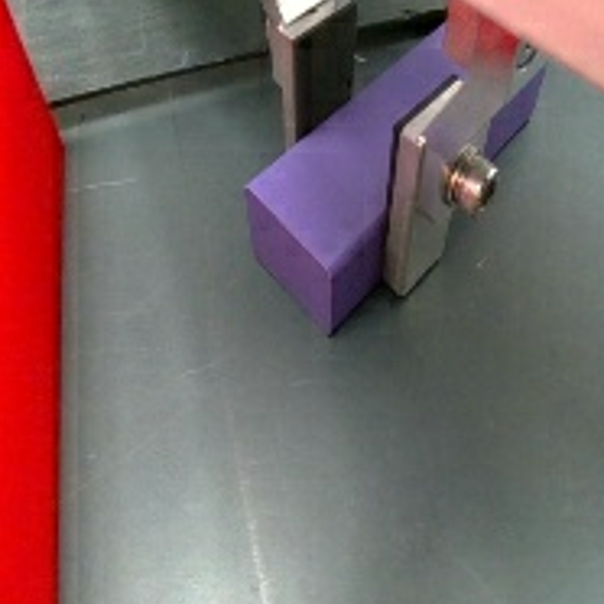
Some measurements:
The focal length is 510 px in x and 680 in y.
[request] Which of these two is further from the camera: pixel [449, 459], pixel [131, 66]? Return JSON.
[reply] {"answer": "pixel [131, 66]"}
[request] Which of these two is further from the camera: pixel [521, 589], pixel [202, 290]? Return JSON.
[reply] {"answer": "pixel [202, 290]"}
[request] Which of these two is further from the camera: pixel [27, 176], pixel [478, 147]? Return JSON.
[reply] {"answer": "pixel [27, 176]"}
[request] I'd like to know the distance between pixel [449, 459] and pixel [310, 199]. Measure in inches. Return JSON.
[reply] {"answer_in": 2}
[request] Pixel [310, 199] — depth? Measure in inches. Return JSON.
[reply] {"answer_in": 5}
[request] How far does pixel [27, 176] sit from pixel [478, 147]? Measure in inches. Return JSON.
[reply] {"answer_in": 5}
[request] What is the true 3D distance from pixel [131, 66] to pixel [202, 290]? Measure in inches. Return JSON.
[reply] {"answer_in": 3}
